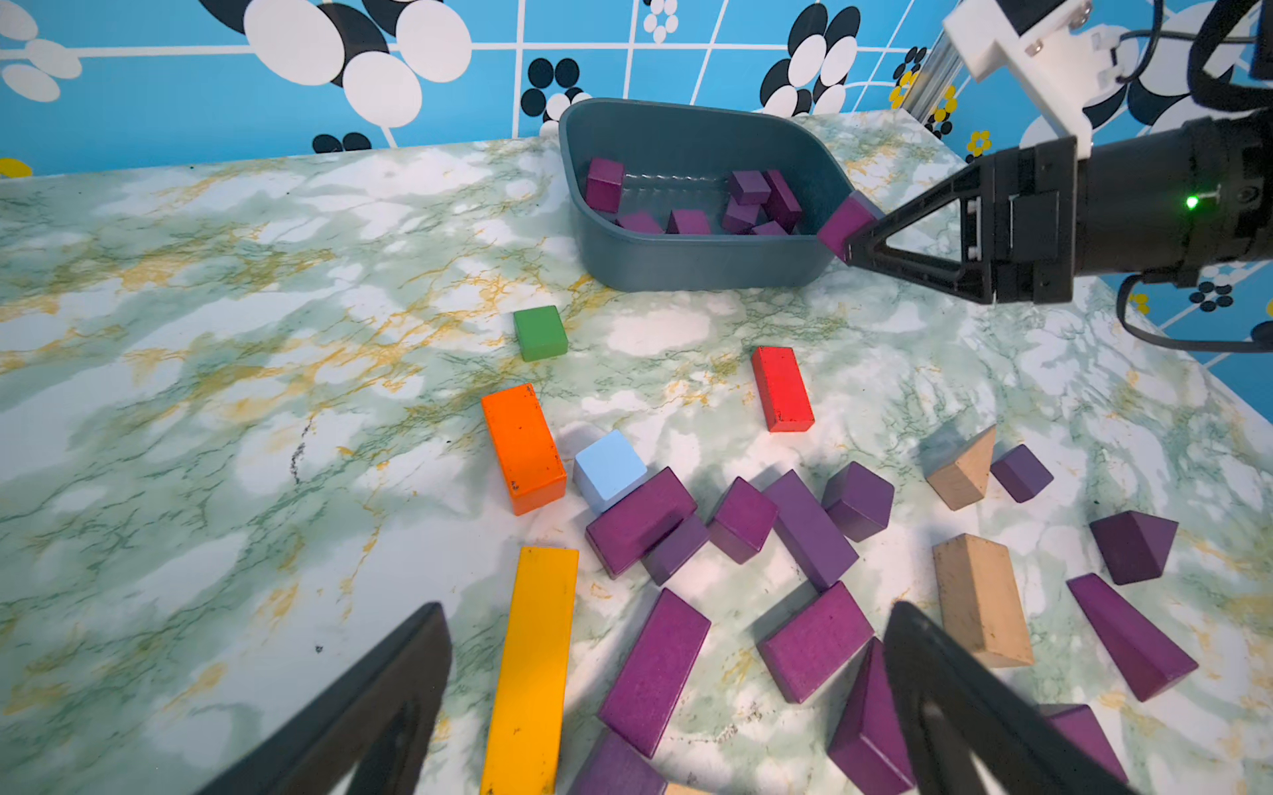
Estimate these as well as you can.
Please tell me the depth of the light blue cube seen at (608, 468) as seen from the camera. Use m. 0.243 m
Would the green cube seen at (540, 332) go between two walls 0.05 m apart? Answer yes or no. Yes
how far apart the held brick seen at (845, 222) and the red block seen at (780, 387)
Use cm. 11.1 cm
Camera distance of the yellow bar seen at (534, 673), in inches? 7.9 in
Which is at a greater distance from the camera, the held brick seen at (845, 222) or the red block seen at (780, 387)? The red block
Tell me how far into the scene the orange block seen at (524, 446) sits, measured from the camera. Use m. 0.239 m
